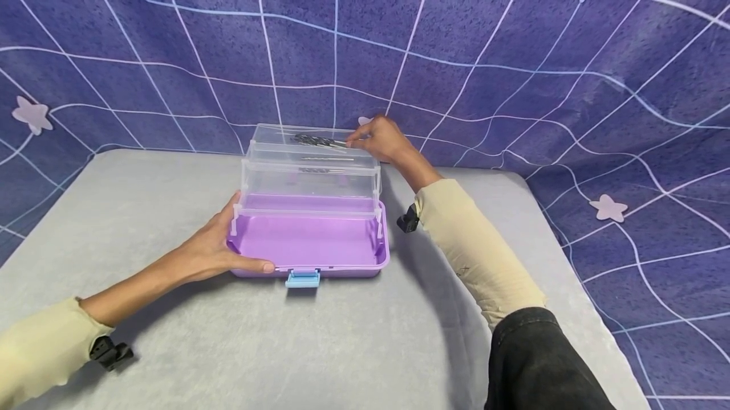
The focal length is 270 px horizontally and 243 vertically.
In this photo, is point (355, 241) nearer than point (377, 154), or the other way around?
point (377, 154)

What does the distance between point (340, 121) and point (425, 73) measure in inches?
8.09

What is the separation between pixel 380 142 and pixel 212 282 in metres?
0.374

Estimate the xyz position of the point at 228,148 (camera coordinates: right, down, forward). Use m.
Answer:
(-0.331, -0.144, 0.624)

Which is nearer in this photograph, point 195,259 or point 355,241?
point 195,259

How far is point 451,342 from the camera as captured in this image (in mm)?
437

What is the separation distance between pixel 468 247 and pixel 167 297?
465 mm

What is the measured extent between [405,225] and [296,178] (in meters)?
0.288

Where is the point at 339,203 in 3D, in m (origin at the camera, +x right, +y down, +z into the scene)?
(-0.062, -0.002, 0.522)

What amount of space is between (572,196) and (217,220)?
0.691 meters

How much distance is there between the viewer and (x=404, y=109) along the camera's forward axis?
1.687 ft

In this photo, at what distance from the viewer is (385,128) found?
1.512 ft

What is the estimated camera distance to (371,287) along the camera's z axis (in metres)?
0.478

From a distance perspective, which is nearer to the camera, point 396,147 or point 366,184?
point 396,147

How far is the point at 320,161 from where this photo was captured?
0.503 m

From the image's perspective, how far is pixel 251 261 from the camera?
38.9 cm

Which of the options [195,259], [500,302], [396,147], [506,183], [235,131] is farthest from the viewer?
[506,183]

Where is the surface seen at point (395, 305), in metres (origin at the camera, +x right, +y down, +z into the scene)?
(0.040, 0.190, 0.465)

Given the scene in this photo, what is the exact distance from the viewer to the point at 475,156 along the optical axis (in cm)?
66.3

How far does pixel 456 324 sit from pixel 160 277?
441mm

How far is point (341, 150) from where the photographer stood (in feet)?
1.736

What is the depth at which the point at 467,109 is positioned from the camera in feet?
1.580

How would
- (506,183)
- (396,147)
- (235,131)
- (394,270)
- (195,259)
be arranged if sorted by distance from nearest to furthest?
(195,259) < (396,147) < (394,270) < (235,131) < (506,183)
